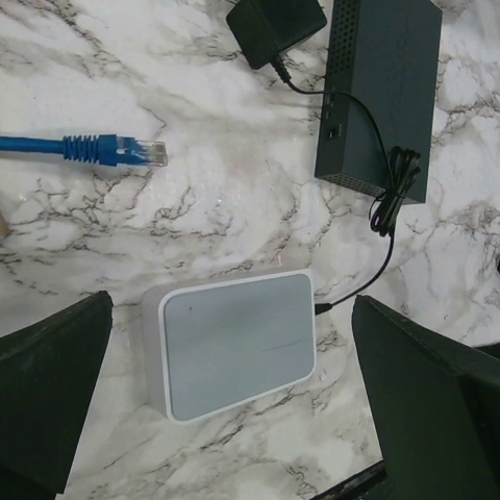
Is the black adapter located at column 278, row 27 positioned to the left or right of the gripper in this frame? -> Right
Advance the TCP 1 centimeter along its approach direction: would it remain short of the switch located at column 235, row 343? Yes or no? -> Yes
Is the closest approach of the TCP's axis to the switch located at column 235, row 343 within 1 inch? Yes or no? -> No
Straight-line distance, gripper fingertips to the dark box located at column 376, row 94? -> 20.7 centimeters
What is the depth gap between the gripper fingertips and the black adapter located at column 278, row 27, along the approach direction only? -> 16.2 centimeters
